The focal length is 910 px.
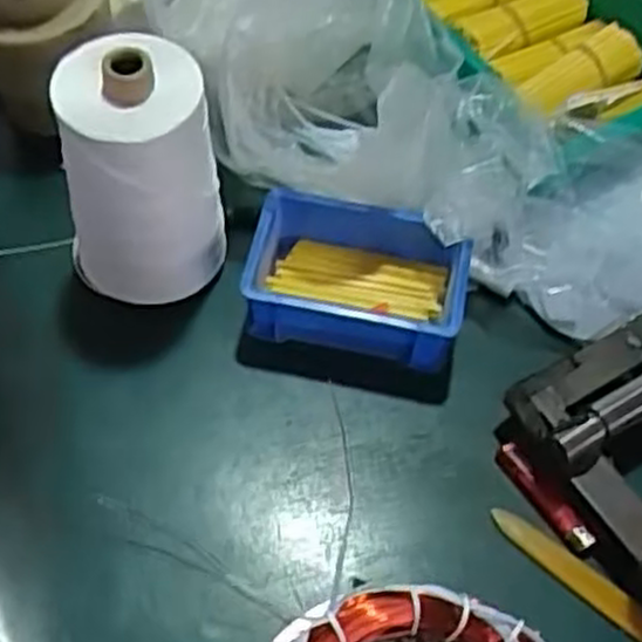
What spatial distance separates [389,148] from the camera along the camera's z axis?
60.5 cm

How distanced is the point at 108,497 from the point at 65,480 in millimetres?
32

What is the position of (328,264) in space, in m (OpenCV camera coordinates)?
(0.005, -0.039, 0.649)

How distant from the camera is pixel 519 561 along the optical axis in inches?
22.23

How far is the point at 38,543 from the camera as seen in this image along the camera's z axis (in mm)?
553

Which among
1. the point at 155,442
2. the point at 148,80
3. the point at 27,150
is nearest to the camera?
the point at 148,80

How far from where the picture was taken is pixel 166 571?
0.546 m

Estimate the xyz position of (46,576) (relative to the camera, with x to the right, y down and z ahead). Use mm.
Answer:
(-168, 156, 539)

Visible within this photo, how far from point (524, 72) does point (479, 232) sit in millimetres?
183

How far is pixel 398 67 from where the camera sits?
64.5cm

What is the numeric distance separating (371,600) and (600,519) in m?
0.238

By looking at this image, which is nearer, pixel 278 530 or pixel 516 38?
pixel 278 530

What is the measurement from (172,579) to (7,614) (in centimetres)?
10.0

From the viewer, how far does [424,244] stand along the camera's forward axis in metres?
0.640

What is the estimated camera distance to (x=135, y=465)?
23.08 inches

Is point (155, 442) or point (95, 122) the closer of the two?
point (95, 122)

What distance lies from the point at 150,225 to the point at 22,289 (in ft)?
0.449

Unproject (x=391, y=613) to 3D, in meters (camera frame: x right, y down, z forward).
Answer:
(0.028, 0.117, 0.358)

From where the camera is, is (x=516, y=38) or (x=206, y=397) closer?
(x=206, y=397)

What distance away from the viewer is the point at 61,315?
636 millimetres

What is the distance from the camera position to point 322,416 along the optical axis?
597 mm

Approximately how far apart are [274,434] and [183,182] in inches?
6.69

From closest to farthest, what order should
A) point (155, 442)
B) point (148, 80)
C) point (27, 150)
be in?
point (148, 80)
point (155, 442)
point (27, 150)
